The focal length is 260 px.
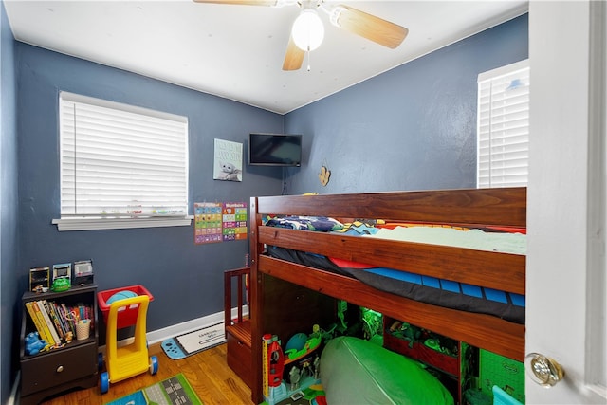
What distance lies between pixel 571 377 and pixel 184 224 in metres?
2.72

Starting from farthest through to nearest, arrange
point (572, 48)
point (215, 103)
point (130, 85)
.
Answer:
point (215, 103) > point (130, 85) > point (572, 48)

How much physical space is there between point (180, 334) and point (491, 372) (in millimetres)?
2533

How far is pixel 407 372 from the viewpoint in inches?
60.6

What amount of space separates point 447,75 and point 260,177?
2.13 metres

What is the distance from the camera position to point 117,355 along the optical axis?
1.99 m

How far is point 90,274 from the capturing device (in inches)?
80.2

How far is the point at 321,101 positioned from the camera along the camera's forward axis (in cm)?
293

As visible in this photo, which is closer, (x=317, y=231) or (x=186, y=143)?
(x=317, y=231)

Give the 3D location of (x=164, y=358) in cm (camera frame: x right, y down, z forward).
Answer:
(-116, 130, 221)

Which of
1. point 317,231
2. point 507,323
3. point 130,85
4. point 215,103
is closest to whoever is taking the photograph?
point 507,323

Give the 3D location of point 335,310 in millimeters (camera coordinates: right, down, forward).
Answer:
(270, 918, 2240)

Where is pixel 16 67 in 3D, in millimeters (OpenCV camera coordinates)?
(-2015, -946, 1854)

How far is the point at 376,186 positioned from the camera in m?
2.43

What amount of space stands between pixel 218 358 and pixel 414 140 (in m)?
2.42

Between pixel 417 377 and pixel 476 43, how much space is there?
2.20m

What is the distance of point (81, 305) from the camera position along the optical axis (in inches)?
77.3

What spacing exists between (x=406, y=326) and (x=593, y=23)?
196cm

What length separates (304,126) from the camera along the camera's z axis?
315cm

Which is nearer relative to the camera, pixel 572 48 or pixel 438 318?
pixel 572 48

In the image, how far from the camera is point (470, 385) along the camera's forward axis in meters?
1.70

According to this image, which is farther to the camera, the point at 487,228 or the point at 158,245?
the point at 158,245

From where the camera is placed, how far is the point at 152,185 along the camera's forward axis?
2471 millimetres
